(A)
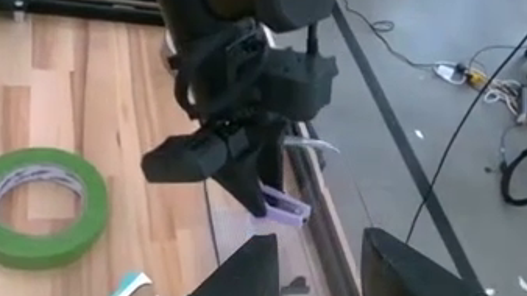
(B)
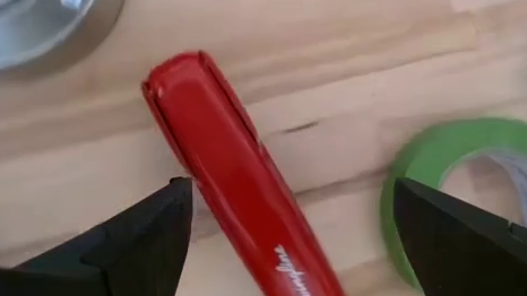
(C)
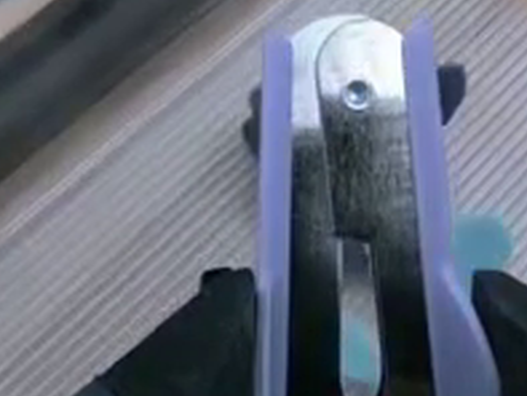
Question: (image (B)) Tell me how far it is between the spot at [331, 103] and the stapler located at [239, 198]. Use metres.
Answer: It comes to 0.10 m.

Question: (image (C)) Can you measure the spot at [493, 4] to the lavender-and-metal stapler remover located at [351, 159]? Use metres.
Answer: It comes to 0.17 m.

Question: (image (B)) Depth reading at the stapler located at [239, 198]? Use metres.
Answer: About 0.17 m.

